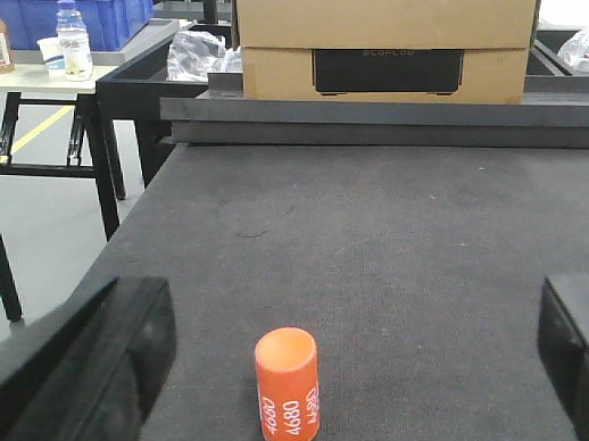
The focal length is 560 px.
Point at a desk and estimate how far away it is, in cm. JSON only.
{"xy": [455, 231], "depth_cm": 70.5}
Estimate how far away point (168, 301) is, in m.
0.105
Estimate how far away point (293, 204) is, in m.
0.762
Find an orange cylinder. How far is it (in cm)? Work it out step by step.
Position in the image: (287, 387)
Edges: (257, 387), (318, 385)
Apparent size = sqrt((318 - 257)^2 + (387 - 385)^2) = 61 px
Physical size: about 4.5 cm
Depth = focal length * physical size / apparent size = 560 * 4.5 / 61 = 41.3 cm
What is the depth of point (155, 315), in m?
0.097
